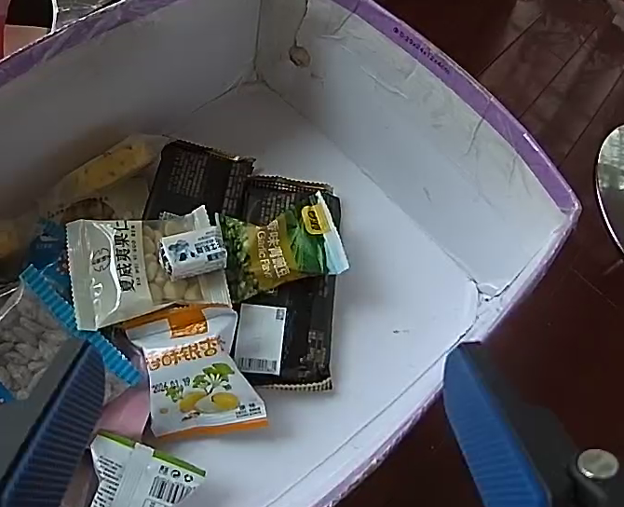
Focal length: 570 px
- depth from camera for the dark packet at column 294, row 337
- 312 mm
- How far is the white box at column 415, row 139 from me, looking through this camera?
- 330 mm
- Work out how far the white box at column 415, row 139 is from the dark packet at column 294, row 337.
- 134 mm
- What's the range from the camera to the spot at pixel column 522, row 33?
- 1288 mm
- Is the spot at pixel column 133, row 263 farther from the camera than the spot at pixel column 207, row 188? Return a boolean.
- false
- So how far away from us is the spot at pixel column 460, row 272 in this picture?
- 355 mm
- How far away does the spot at pixel column 617, row 416 sit from the point where this was shot?
- 807 mm
